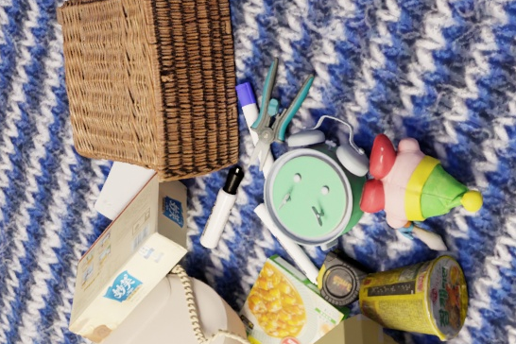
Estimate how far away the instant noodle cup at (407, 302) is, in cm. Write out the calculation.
Endpoints: (359, 297), (468, 297)
Real size ≈ 13.3 cm
Size in the image = 468 − 359 = 109 px
Focal length ≈ 870 px
Depth = focal length × real size / size in the image = 870 × 13.3 / 109 = 106.2 cm
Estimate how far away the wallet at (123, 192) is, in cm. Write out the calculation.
Endpoints: (141, 166), (99, 213)
Real size ≈ 9.1 cm
Size in the image = √((141 − 99)² + (213 − 166)²) = 63 px
Depth = focal length × real size / size in the image = 870 × 9.1 / 63 = 125.7 cm
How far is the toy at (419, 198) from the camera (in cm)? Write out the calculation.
Endpoints: (379, 134), (476, 212)
Real size ≈ 14.7 cm
Size in the image = √((476 − 379)² + (212 − 134)²) = 124 px
Depth = focal length × real size / size in the image = 870 × 14.7 / 124 = 103.1 cm
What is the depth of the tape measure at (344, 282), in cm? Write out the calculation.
Endpoints: (351, 259), (330, 303)
Real size ≈ 6.3 cm
Size in the image = √((351 − 330)² + (303 − 259)²) = 49 px
Depth = focal length × real size / size in the image = 870 × 6.3 / 49 = 111.9 cm
